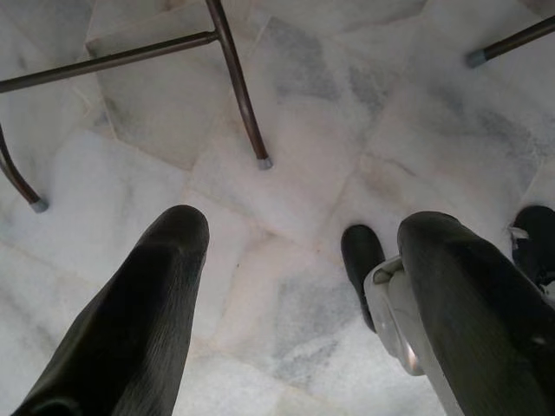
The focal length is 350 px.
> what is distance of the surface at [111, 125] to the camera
0.700 m.
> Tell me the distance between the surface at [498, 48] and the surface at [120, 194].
0.716 m.
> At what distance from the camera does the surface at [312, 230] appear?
0.644 m.
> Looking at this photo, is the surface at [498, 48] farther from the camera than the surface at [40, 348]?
No.
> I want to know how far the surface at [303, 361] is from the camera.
0.641 m.
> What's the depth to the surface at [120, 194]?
0.693 m.
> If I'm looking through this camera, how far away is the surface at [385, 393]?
0.625 m.
